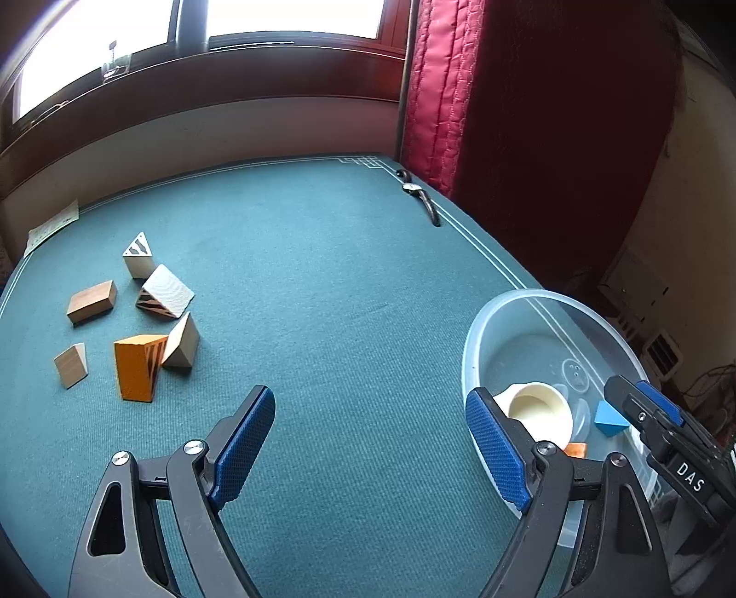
| camera depth of the black-strapped wristwatch at [421, 198] | 37.1 cm |
| line length the pale triangular block at [182, 343] to the teal felt tabletop at [322, 285] | 12.8 cm |
| camera range to the red curtain at [442, 97] | 35.5 cm |
| farther target (the teal felt tabletop at [322, 285], the orange striped wedge at [136, 366]) | The teal felt tabletop |
| the pale triangular block at [182, 343] camera distance | 15.6 cm |
| pixel [172, 376] range from camera | 16.1 cm |
| pixel [408, 81] distance from lens | 40.2 cm |
